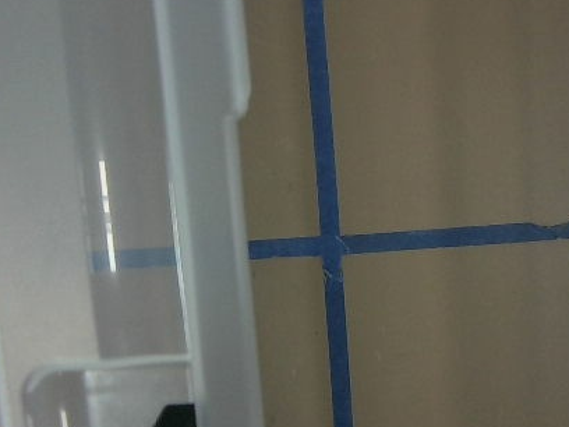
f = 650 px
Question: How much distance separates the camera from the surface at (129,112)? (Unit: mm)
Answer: 328

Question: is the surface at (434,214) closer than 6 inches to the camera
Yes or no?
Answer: No.

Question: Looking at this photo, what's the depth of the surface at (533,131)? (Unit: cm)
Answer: 31.2

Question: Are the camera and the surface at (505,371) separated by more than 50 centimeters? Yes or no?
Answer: No.

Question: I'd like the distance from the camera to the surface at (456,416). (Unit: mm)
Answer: 341

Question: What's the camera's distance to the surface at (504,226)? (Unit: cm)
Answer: 32.1

